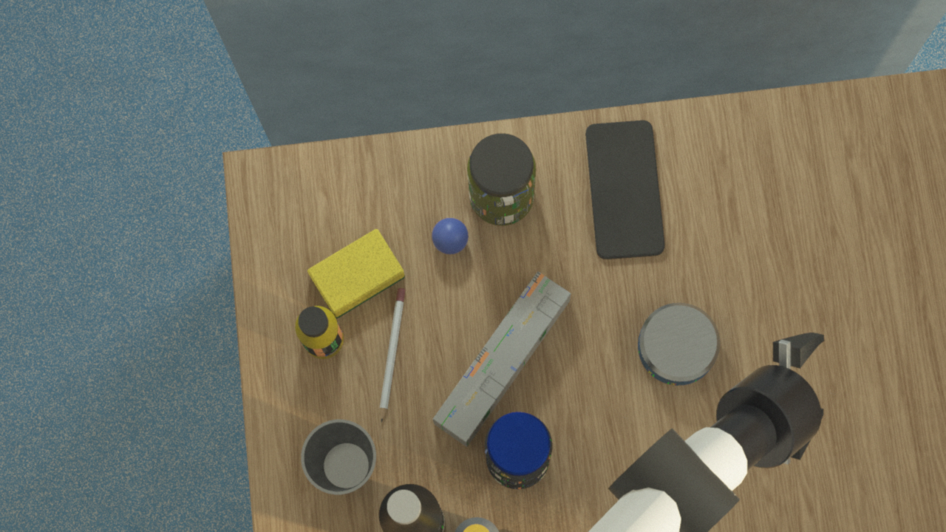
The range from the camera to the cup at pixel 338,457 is 1.68 metres.
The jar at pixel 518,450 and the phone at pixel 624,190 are 0.34 metres apart.
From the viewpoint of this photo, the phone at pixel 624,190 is 1.74 metres away.
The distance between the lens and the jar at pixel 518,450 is 1.56 metres.
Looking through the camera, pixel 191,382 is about 2.62 metres away.
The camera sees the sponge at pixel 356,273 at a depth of 1.70 metres.
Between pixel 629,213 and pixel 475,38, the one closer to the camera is pixel 629,213.
